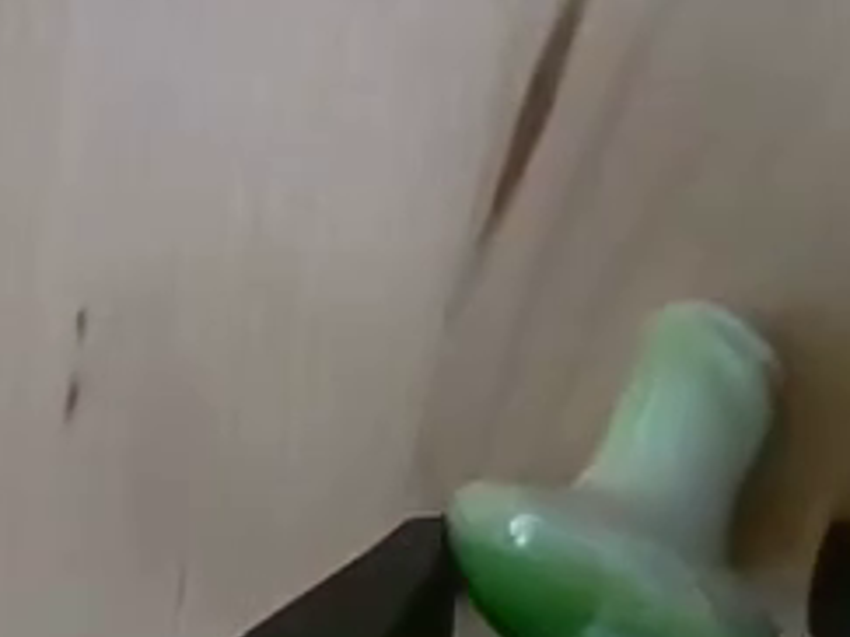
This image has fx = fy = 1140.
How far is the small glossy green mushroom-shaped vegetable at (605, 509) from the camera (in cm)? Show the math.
Physical size: about 2.3 cm
Opposite edges: (449, 512), (732, 508)
Size in pixels = sqrt((732 - 449)^2 + (512 - 508)^2) = 283 px
Depth = focal length * physical size / size in pixels = 1140 * 2.3 / 283 = 9.3 cm
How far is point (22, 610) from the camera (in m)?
0.111
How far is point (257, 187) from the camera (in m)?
0.101
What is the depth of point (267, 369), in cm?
10.4
